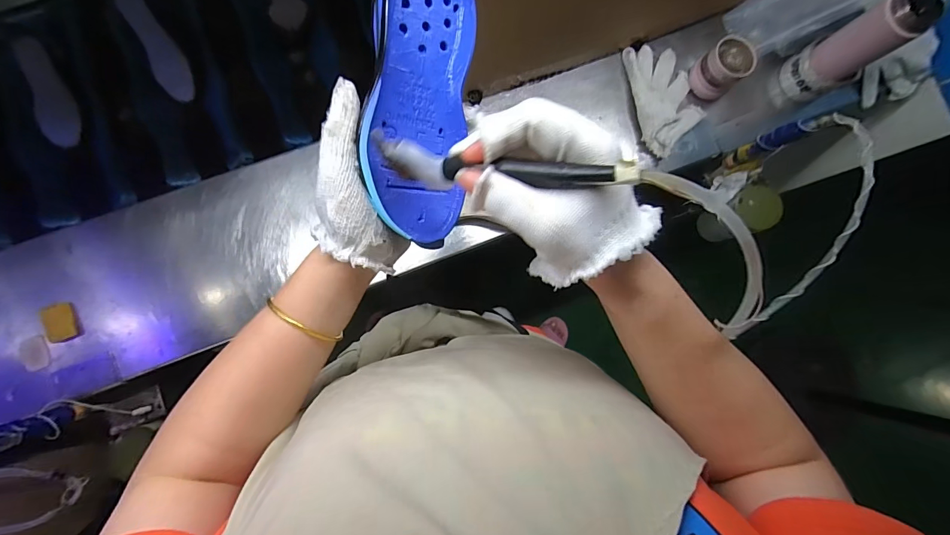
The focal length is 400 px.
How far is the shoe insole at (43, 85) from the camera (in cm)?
63.1
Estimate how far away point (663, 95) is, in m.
0.631
